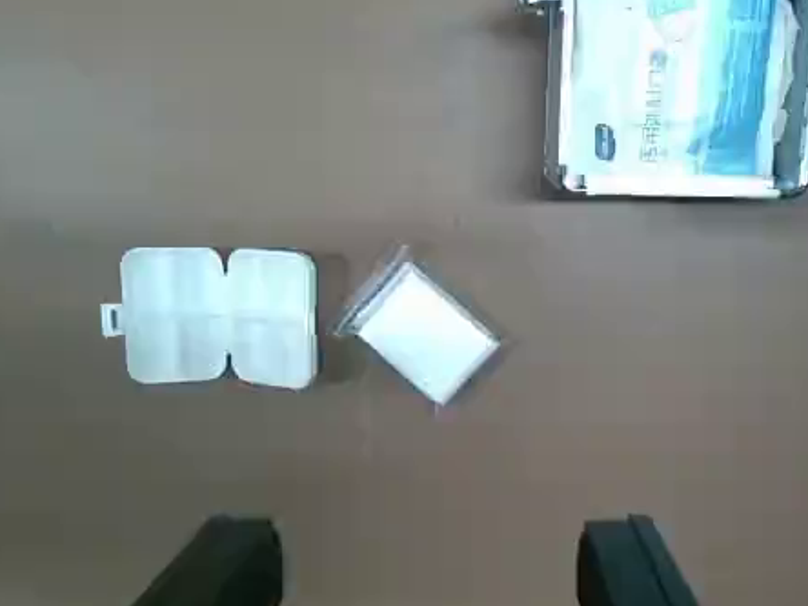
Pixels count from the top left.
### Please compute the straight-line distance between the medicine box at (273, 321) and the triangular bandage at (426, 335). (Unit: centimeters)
about 12.4 centimeters

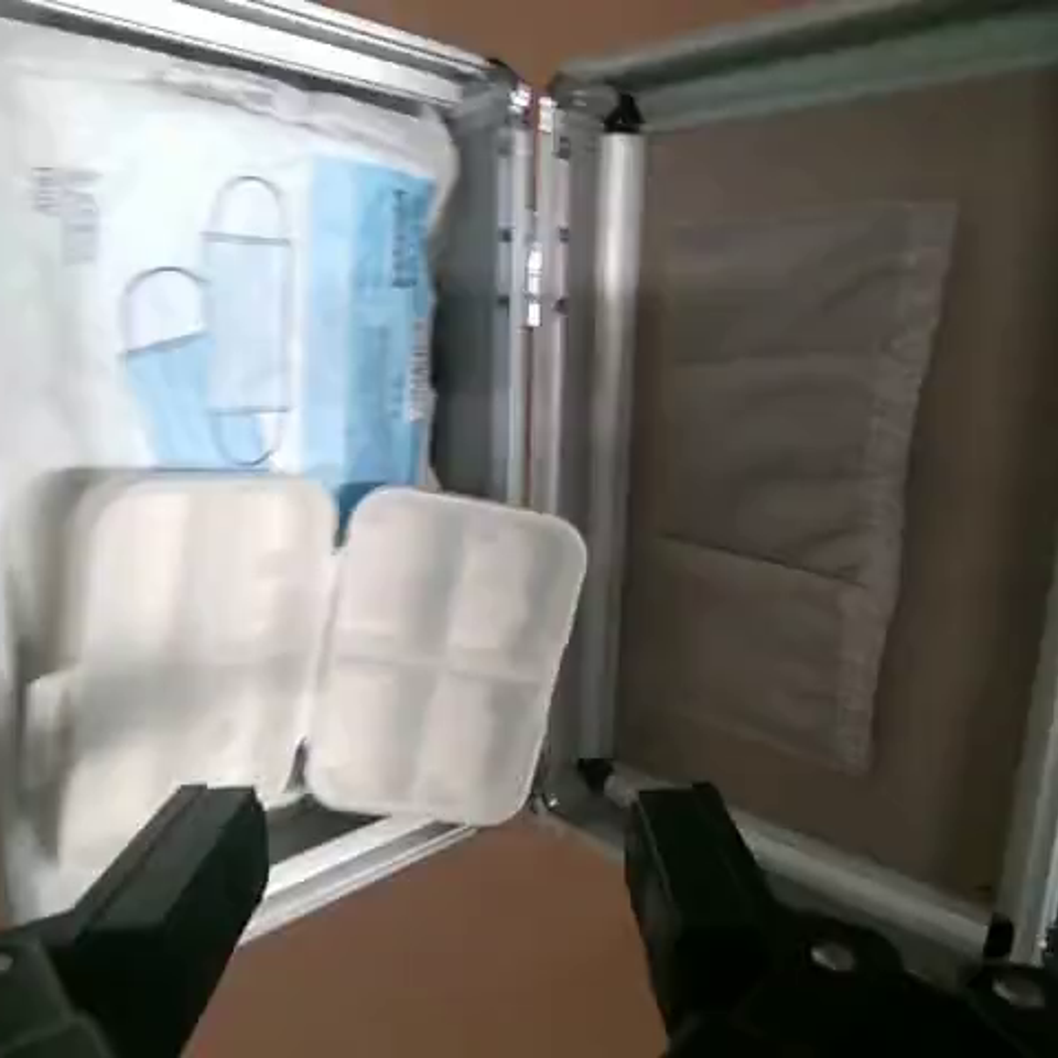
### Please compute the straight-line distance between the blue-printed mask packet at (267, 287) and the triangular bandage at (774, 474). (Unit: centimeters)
about 15.5 centimeters

